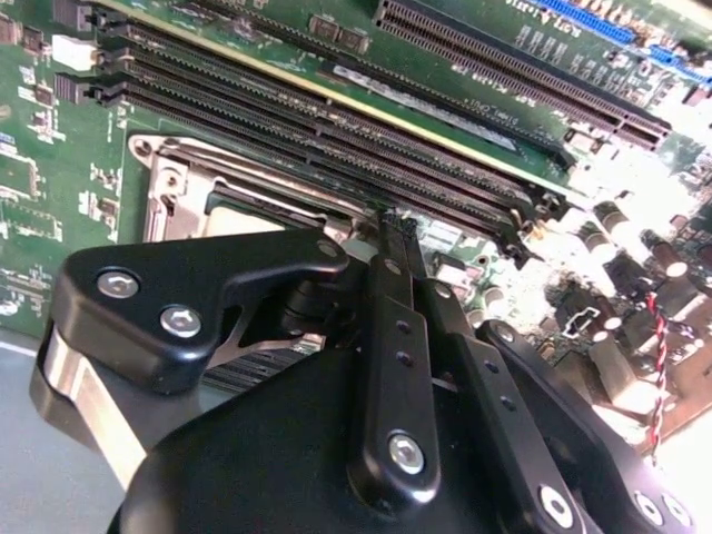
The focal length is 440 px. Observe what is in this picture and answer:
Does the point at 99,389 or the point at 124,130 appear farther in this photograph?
the point at 124,130

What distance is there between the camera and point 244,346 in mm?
102

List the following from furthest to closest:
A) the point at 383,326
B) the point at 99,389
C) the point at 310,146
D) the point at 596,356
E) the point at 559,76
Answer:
1. the point at 596,356
2. the point at 310,146
3. the point at 559,76
4. the point at 383,326
5. the point at 99,389

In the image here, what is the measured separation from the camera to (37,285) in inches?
7.44

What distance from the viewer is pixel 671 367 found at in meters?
0.166

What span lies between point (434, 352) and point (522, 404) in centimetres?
2.5

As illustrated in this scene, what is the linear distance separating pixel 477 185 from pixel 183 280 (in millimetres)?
101

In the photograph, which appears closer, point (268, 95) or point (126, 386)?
point (126, 386)

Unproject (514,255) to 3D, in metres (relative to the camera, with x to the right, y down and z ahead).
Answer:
(0.053, -0.003, 0.145)

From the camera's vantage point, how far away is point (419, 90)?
130 mm

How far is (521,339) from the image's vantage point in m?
0.123

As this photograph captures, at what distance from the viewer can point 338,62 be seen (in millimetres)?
121

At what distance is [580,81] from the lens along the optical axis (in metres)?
0.123

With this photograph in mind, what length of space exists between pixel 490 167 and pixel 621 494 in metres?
0.095

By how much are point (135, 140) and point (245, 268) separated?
0.280ft

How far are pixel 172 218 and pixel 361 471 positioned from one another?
0.123m

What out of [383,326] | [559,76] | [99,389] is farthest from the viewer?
[559,76]

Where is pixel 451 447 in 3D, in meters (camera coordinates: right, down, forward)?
(0.017, 0.032, 0.077)

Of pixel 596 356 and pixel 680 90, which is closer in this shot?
pixel 680 90

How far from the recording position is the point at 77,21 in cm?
11.0

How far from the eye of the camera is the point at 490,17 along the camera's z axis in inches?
4.71

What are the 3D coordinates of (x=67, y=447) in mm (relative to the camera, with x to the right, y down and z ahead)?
(-121, 77, 182)

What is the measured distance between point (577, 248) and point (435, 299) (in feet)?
0.241
